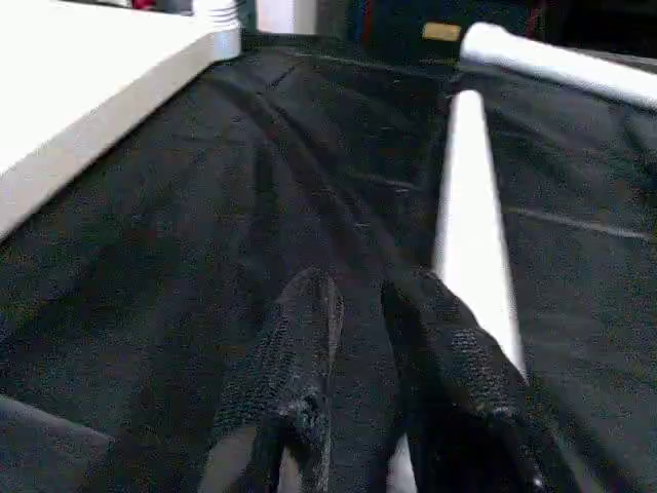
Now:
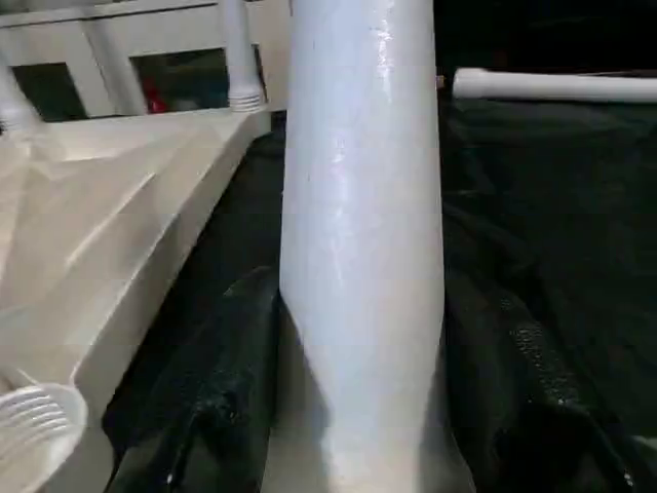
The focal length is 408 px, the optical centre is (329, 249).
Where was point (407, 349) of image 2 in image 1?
out of view
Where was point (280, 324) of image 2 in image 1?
on the gripper
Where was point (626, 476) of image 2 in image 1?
on the gripper
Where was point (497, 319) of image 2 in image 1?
on the gripper
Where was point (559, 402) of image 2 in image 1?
on the gripper
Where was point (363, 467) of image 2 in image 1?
out of view
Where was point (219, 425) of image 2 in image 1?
on the gripper
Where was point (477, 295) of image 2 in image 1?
on the gripper
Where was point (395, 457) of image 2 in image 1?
out of view
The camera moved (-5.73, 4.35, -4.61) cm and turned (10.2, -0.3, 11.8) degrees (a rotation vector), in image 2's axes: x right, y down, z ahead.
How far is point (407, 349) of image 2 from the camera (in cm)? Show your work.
Match in image 1: out of view, so can't triangulate
Depth by eye ≈ 8.4 cm
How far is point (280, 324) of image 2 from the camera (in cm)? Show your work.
Match in image 1: it moves with the camera, so can't triangulate
Depth by eye ≈ 9.2 cm
